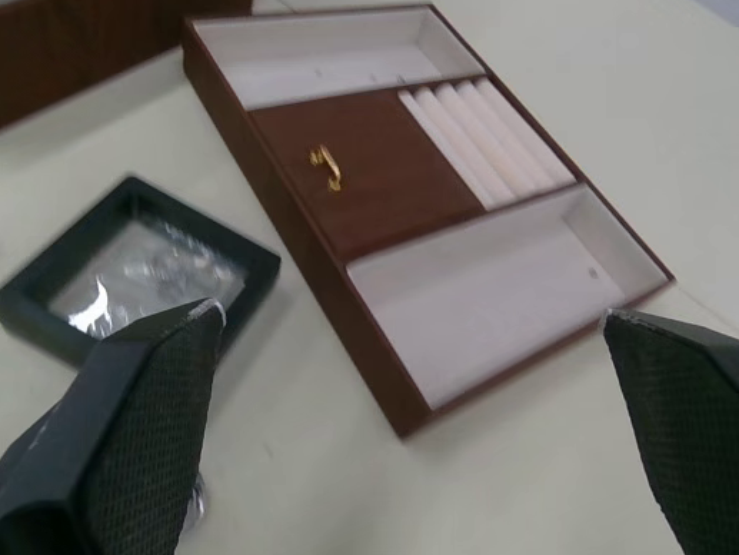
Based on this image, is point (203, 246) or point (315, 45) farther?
point (315, 45)

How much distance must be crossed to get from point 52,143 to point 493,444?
0.217 metres

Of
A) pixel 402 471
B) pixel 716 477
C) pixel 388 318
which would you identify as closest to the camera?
pixel 716 477

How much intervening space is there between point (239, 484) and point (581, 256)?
0.657 feet

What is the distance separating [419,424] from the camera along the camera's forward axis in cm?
19.2

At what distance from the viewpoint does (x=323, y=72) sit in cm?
29.1

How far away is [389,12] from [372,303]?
18.1 cm

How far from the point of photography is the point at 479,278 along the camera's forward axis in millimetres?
260

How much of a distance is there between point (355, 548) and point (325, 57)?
0.776 feet

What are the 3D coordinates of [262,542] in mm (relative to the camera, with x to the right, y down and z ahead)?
(-33, 82, 172)

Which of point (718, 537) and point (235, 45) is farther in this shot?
point (235, 45)

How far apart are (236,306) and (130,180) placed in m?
0.067

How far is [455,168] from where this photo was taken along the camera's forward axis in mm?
254

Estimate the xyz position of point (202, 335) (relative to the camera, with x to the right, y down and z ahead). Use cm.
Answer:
(-2.7, 0.9, 9.2)

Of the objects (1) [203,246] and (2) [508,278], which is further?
(2) [508,278]

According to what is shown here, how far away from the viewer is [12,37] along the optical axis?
0.205 metres

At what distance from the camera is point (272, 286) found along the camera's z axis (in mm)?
211

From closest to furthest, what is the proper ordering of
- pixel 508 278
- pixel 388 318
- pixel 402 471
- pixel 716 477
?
pixel 716 477 < pixel 402 471 < pixel 388 318 < pixel 508 278

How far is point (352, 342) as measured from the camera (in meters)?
0.214

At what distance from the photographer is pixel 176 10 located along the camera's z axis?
0.871ft

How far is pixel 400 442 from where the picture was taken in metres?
0.205

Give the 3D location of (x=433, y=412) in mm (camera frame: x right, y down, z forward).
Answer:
(21, 45, 187)

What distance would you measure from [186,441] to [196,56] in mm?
222
